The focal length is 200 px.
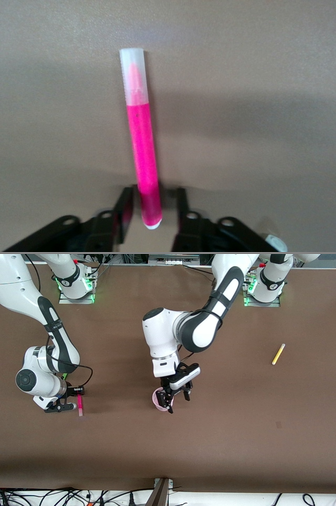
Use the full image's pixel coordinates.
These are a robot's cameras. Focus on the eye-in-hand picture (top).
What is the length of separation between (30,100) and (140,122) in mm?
84

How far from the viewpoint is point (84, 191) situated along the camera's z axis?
16.2cm

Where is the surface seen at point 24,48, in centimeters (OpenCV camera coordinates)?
(-9.8, -5.3, 13.6)

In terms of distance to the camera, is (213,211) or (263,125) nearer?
(263,125)

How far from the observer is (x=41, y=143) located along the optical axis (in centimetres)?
15.3

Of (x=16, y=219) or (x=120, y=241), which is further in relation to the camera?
(x=16, y=219)

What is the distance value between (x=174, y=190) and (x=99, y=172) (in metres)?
0.060

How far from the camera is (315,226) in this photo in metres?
0.158

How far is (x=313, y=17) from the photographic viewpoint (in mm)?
121

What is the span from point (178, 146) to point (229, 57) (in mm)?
69

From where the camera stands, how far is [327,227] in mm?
158

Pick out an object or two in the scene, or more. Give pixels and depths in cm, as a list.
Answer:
- pale cap (132, 71): 12.7 cm

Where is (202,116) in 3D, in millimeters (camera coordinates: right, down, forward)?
(23, -7, 141)

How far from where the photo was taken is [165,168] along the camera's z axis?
153 mm

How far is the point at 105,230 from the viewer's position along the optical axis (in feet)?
0.339

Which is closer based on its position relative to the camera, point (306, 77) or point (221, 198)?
point (306, 77)

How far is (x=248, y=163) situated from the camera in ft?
0.484

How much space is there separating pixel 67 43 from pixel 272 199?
18.5 cm
